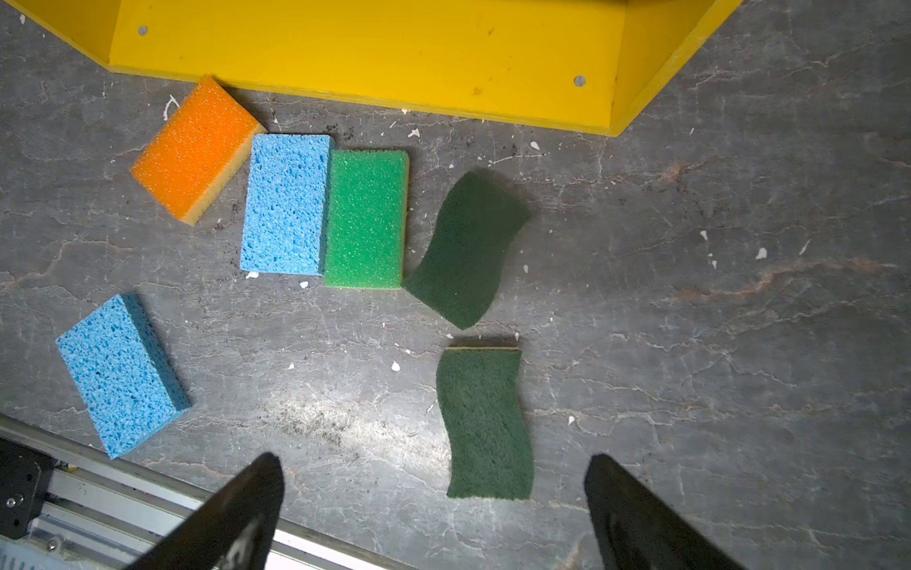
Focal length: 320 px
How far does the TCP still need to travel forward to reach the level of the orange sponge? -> 261 millimeters
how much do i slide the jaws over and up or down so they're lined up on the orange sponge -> Left 222 millimeters / up 61 millimeters
